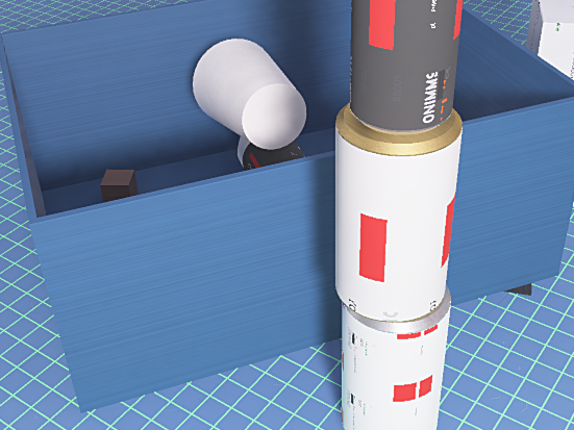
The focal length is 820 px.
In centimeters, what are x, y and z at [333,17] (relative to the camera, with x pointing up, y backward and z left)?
(19.8, -81.4, -4.7)

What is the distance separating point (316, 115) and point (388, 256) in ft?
1.48

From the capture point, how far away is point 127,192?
76.8 cm

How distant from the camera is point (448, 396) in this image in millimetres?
588

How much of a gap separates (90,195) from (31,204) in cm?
30.3

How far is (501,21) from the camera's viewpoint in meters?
1.11

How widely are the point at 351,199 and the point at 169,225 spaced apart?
0.14m

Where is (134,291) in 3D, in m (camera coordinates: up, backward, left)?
(-0.050, -0.539, 0.101)

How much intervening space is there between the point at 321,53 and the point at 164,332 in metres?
0.38

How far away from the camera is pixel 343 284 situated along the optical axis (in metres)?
0.48

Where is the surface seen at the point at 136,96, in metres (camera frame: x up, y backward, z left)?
(0.115, -0.787, 0.145)

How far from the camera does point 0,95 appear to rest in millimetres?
986

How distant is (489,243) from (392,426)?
18.2cm

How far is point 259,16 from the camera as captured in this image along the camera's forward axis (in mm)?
785

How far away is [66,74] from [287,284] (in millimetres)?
318

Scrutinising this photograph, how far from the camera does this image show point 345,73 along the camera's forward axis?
85.6cm

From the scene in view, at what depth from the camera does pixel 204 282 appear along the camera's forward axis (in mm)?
556

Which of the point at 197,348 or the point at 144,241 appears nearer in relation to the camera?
the point at 144,241

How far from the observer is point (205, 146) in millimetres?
846
